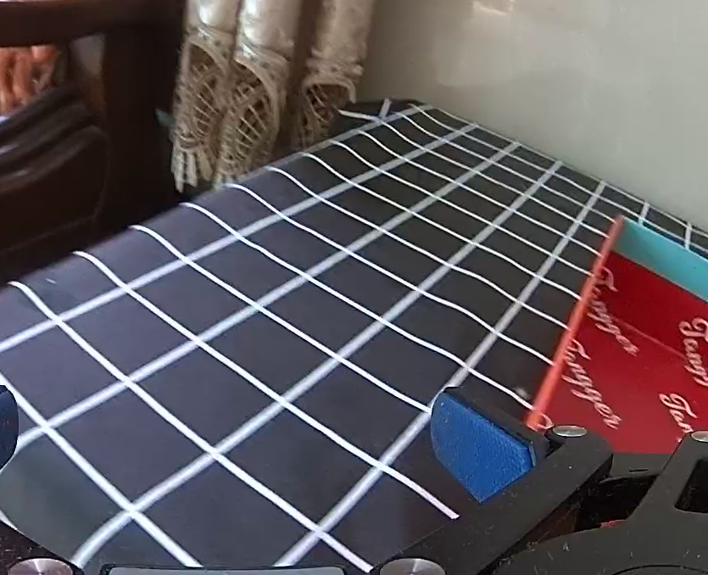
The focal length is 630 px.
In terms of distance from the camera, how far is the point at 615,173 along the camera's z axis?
57.0cm

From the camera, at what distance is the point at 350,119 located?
0.572 metres

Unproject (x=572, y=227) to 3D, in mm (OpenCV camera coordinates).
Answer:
(162, -41, 446)

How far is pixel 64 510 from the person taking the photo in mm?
173

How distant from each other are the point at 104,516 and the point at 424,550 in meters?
0.138

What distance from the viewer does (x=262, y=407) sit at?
0.233 metres

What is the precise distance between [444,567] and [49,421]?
17.3 centimetres

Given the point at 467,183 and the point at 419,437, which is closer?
the point at 419,437

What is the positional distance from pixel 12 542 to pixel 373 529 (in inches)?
6.03

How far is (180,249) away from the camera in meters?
0.304

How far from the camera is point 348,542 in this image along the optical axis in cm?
19.3

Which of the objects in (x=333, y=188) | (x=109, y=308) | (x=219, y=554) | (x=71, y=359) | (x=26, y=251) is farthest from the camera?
(x=26, y=251)

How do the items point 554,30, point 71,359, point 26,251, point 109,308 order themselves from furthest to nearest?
1. point 26,251
2. point 554,30
3. point 109,308
4. point 71,359

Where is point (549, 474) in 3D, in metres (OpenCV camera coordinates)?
(0.030, 0.028, 0.089)

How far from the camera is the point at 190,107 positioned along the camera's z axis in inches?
23.23

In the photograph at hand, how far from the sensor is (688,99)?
1.672ft

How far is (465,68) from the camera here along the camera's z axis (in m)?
0.609

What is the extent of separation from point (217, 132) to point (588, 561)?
579 millimetres

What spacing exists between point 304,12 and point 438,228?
287 mm

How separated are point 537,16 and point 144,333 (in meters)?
0.490

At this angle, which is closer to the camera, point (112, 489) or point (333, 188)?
point (112, 489)

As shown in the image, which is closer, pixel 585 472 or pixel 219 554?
pixel 585 472

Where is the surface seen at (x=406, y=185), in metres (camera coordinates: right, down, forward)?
(0.037, -0.070, 0.435)
